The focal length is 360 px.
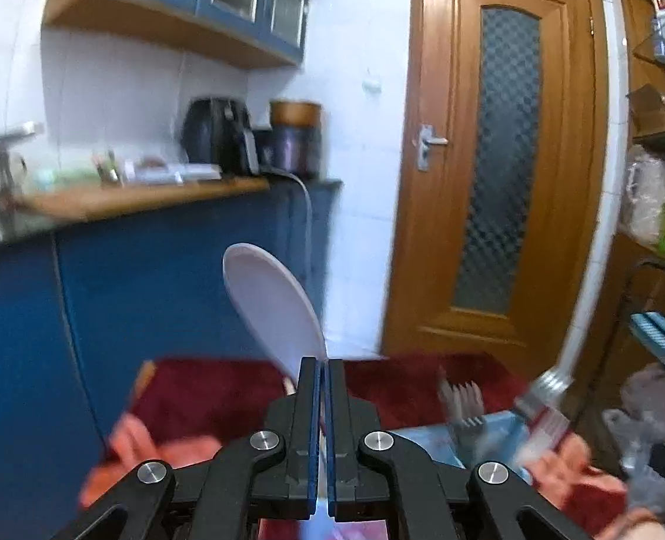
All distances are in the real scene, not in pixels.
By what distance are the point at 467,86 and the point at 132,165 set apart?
1200 millimetres

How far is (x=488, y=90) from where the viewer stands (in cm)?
119.1

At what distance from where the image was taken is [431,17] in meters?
1.15

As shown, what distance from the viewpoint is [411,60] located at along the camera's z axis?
1.27 metres

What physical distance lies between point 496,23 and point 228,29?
1.02 metres

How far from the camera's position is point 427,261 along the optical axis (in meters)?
1.44

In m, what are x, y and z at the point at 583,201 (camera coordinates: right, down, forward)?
(1.005, -0.277, 1.185)

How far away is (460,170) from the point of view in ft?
4.27

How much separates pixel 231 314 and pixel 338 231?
0.75 meters

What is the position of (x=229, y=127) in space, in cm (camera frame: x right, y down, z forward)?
(-34.0, -47.3, 110.3)

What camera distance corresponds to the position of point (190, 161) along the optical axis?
1110mm

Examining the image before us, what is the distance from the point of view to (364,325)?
1.71 meters

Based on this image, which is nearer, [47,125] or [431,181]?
[47,125]

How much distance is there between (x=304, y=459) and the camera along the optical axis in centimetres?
7.7

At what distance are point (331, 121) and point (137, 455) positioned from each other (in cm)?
149.1

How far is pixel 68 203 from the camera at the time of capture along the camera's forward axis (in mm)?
544

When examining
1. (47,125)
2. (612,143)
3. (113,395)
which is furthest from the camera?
(612,143)

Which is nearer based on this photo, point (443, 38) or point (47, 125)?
point (47, 125)

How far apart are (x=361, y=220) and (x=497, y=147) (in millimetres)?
659

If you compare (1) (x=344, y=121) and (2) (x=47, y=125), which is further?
(1) (x=344, y=121)

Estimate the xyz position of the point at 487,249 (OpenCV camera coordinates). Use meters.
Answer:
(0.624, -0.083, 1.368)

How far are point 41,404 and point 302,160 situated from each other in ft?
3.97

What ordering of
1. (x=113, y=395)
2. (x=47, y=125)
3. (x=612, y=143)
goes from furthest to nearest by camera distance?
1. (x=612, y=143)
2. (x=47, y=125)
3. (x=113, y=395)
